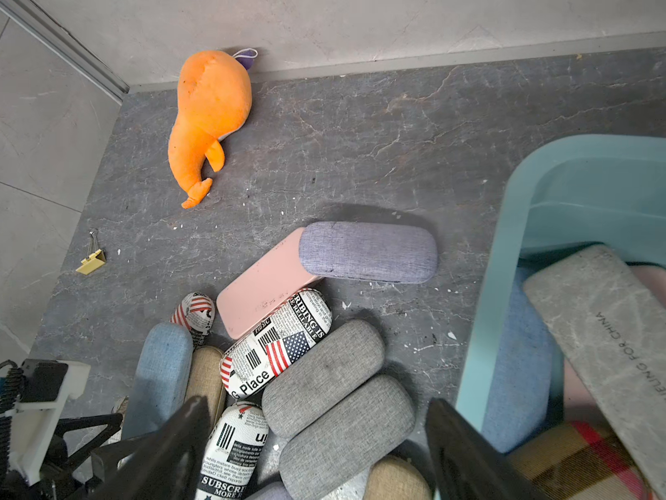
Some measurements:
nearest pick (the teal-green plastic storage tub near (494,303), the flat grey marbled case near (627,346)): The teal-green plastic storage tub.
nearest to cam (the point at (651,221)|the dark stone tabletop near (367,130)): The point at (651,221).
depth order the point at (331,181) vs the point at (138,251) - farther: The point at (138,251).
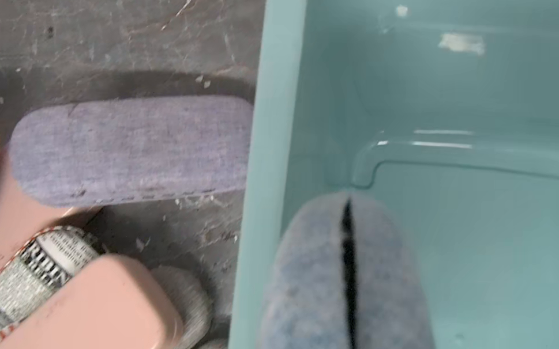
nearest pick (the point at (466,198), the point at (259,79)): The point at (259,79).
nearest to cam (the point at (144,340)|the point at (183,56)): The point at (144,340).
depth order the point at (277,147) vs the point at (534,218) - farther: The point at (534,218).
